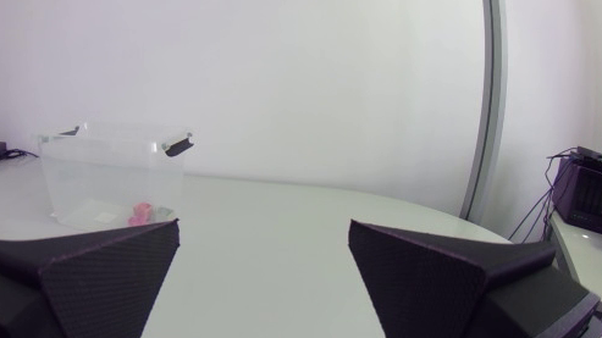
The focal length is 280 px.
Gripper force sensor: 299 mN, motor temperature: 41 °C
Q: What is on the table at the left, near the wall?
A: It is a clear plastic bin with dark handles.
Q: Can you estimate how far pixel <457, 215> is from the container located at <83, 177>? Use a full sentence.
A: distance from the container located at <83, 177> to pixel <457, 215> is roughly 1125 mm
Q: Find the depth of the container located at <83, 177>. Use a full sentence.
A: The container located at <83, 177> has a depth from the camera of 343 mm.
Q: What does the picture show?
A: Two dark gripper fingers reach over a white table where a clear plastic bin holds something pink, with a white wall behind.
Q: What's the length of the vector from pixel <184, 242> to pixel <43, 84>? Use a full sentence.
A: The real-world distance between pixel <184, 242> and pixel <43, 84> is approximately 870 mm.
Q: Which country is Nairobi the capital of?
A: Kenya
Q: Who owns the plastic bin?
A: I can't tell from the photo who owns it.
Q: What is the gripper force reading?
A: 299 mN
